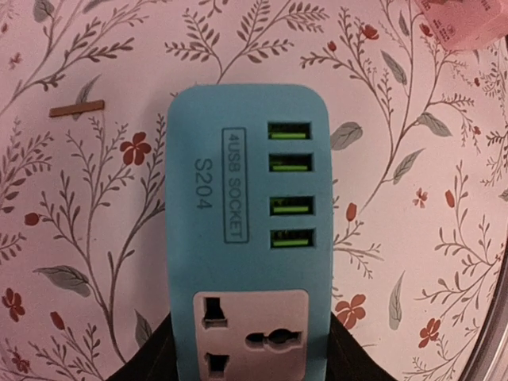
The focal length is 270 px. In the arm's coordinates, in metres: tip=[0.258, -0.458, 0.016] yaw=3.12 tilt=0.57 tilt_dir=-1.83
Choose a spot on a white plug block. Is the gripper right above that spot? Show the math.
White plug block: at (251, 333)
Going straight down, the gripper lands at: (252, 326)
Error right in the picture ≈ -0.003 m
Error up in the picture ≈ 0.005 m, after correcting for the viewing angle (in raw pixels, the point is below the landing spot)
Picture right, in the arm's axes = (cos(yaw), sin(yaw)) = (cos(3.12), sin(3.12)) = (-1.000, 0.022)
Picture up, in the arm's axes = (-sin(yaw), cos(yaw)) = (-0.022, -1.000)
Move = error right * picture right + error up * picture up = -0.003 * (-1.000, 0.022) + 0.005 * (-0.022, -1.000) = (0.003, -0.005) m
Goal = tip + move = (0.258, -0.458) + (0.003, -0.005) = (0.261, -0.463) m
Distance to move = sqrt(0.003^2 + (-0.005)^2) = 0.006 m
Lined up (within 0.02 m)? 0.006 < 0.02, so yes
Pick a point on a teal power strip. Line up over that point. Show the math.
Teal power strip: at (249, 221)
Going straight down, the gripper lands at: (252, 326)
Error right in the picture ≈ -0.005 m
Error up in the picture ≈ 0.040 m
Picture right, in the arm's axes = (cos(yaw), sin(yaw)) = (cos(3.12), sin(3.12)) = (-1.000, 0.022)
Picture up, in the arm's axes = (-sin(yaw), cos(yaw)) = (-0.022, -1.000)
Move = error right * picture right + error up * picture up = -0.005 * (-1.000, 0.022) + 0.040 * (-0.022, -1.000) = (0.004, -0.040) m
Goal = tip + move = (0.258, -0.458) + (0.004, -0.040) = (0.262, -0.498) m
Distance to move = sqrt(0.004^2 + (-0.040)^2) = 0.040 m
Lined up before moving (within 0.02 m)? 0.040 >= 0.02, so no
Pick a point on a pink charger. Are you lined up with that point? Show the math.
Pink charger: at (452, 25)
Going straight down, the gripper lands at: (252, 326)
Error right in the picture ≈ 0.134 m
Error up in the picture ≈ 0.164 m
Picture right, in the arm's axes = (cos(yaw), sin(yaw)) = (cos(3.12), sin(3.12)) = (-1.000, 0.022)
Picture up, in the arm's axes = (-sin(yaw), cos(yaw)) = (-0.022, -1.000)
Move = error right * picture right + error up * picture up = 0.134 * (-1.000, 0.022) + 0.164 * (-0.022, -1.000) = (-0.138, -0.161) m
Goal = tip + move = (0.258, -0.458) + (-0.138, -0.161) = (0.120, -0.619) m
Distance to move = sqrt((-0.138)^2 + (-0.161)^2) = 0.212 m
Lined up (within 0.02 m)? 0.212 >= 0.02, so no
